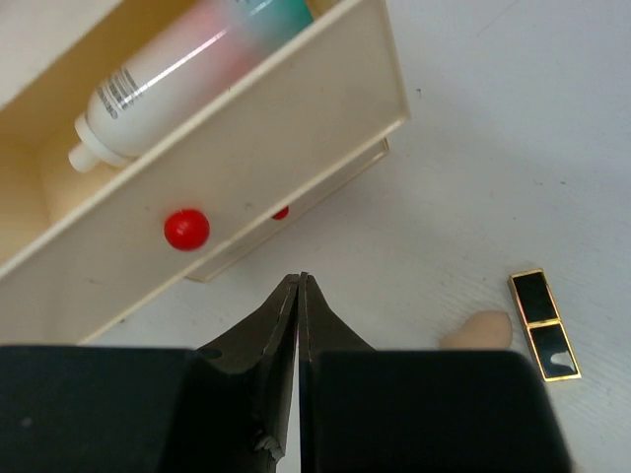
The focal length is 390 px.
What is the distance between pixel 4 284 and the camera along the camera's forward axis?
0.492 feet

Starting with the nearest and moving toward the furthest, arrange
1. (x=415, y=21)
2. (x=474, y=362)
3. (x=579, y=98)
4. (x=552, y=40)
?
(x=474, y=362)
(x=579, y=98)
(x=552, y=40)
(x=415, y=21)

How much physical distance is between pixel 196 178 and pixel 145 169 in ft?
0.068

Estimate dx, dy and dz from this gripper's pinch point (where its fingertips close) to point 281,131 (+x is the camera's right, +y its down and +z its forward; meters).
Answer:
(-0.007, -0.060, 0.003)

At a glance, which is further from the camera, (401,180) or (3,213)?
(401,180)

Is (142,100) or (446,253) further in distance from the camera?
(446,253)

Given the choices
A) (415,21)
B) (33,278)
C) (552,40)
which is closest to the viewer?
(33,278)

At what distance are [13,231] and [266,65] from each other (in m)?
0.189

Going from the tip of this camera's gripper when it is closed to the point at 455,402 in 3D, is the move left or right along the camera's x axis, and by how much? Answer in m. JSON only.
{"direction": "right", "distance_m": 0.018}

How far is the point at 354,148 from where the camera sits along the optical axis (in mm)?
185

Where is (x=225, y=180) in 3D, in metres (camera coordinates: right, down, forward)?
(-0.038, -0.026, 0.161)

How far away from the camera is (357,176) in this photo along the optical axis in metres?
0.368

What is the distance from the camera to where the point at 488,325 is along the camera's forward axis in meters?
0.268

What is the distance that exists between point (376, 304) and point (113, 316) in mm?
202

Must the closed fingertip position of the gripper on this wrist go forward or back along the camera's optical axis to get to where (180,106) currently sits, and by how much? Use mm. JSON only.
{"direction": "forward", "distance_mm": 31}

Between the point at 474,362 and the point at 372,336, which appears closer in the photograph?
the point at 474,362

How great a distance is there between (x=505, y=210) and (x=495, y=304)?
0.251 ft

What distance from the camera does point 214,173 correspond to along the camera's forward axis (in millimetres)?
155

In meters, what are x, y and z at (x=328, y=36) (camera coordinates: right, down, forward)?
(0.004, -0.068, 0.126)

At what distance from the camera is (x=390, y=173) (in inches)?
14.03

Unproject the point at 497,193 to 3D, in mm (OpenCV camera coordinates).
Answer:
(150, -40, 317)

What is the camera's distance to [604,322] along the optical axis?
26.7cm

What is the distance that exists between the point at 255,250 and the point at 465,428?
0.364 m

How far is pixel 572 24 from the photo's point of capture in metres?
0.332

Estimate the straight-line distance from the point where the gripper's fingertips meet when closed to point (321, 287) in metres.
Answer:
0.203

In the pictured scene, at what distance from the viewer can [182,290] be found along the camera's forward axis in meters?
0.406

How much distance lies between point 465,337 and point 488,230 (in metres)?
0.094
